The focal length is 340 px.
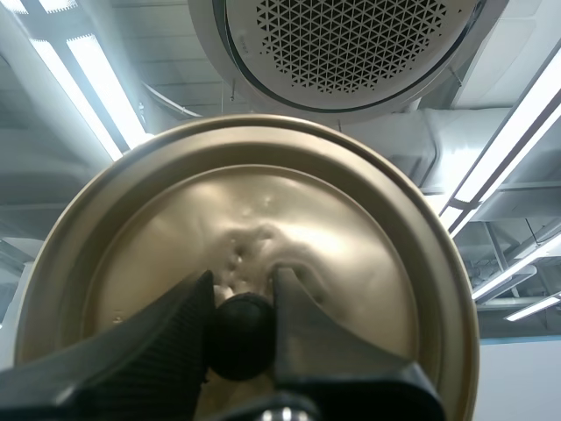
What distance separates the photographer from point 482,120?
2.29m

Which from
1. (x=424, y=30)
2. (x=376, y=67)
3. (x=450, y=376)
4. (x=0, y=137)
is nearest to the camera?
(x=450, y=376)

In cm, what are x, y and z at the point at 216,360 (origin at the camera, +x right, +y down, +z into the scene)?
(-2.4, 5.2, 11.6)

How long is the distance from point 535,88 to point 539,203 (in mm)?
1235

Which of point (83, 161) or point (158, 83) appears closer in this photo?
point (83, 161)

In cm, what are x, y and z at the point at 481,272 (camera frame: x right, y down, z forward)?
(282.5, 91.0, 490.5)

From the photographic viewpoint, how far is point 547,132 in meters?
1.95

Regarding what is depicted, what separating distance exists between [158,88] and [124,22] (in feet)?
1.74

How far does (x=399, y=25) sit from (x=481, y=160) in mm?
1324

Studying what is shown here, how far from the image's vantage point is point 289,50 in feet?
4.28

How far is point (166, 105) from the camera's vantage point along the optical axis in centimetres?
278.7

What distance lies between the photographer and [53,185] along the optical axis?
7.678 ft

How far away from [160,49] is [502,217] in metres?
2.88

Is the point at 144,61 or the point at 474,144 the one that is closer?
the point at 474,144

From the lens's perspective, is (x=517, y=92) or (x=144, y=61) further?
(x=144, y=61)

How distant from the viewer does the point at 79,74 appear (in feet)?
4.47

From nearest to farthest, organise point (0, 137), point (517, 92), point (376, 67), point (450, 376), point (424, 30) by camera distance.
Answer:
point (450, 376)
point (424, 30)
point (376, 67)
point (517, 92)
point (0, 137)

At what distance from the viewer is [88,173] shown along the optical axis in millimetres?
2288

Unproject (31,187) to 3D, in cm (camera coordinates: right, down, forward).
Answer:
(-177.5, -15.5, 234.3)

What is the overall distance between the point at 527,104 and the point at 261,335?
2.12 m

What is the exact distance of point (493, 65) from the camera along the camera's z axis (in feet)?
4.63

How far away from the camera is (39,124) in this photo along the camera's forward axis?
2447 millimetres

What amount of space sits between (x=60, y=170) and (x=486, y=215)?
3091 millimetres
